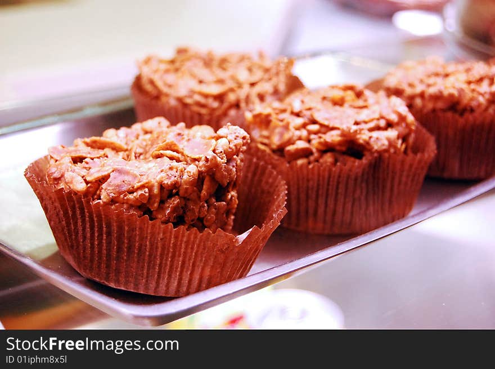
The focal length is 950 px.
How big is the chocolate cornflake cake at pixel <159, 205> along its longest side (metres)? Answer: 0.080
